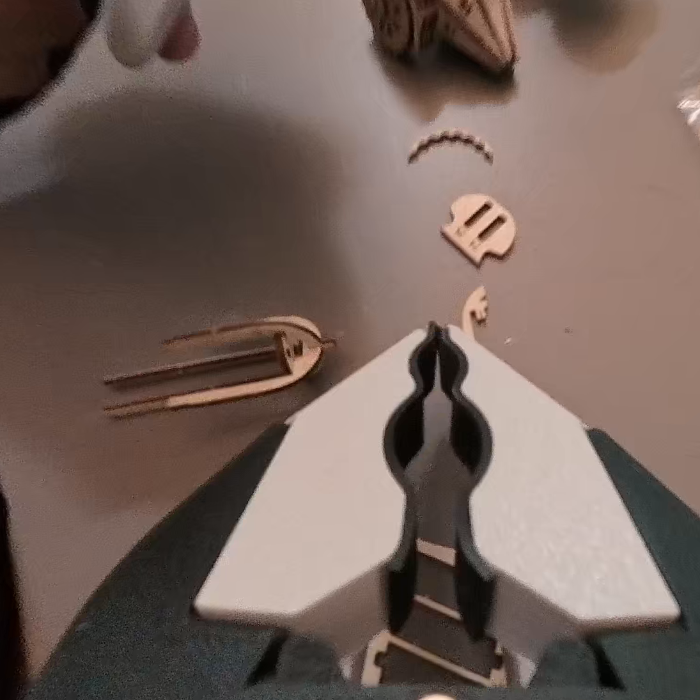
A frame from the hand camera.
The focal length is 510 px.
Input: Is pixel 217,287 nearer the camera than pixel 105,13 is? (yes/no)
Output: no
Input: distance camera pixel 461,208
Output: 7.5 inches.
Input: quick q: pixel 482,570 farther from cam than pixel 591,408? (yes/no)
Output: no
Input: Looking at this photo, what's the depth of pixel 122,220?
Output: 9.1 inches or so.
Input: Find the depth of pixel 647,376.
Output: Pixel 647,376 sits about 6.3 inches away.
